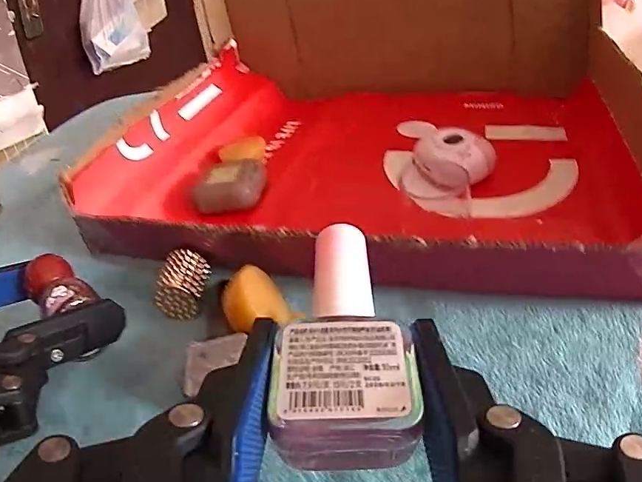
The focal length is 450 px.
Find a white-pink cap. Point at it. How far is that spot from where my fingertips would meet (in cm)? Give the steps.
Where the fingertips would meet: pixel (346, 342), depth ≈ 12.9 cm
White-pink cap: pixel (341, 268), depth ≈ 12.9 cm
Ahead = object depth − fingertip depth = 12.9 − 12.9 = 0.0 cm
Right of the fingertips ≈ -0.1 cm
Down from the fingertips ≈ -2.2 cm
Distance = √(ahead² + right² + down²) = √(0.0² + (-0.1)² + (-2.2)²) = 2.2 cm
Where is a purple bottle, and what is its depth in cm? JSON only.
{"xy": [346, 387], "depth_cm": 9.3}
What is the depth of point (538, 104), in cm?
37.0
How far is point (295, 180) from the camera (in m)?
0.318
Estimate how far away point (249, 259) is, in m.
0.234
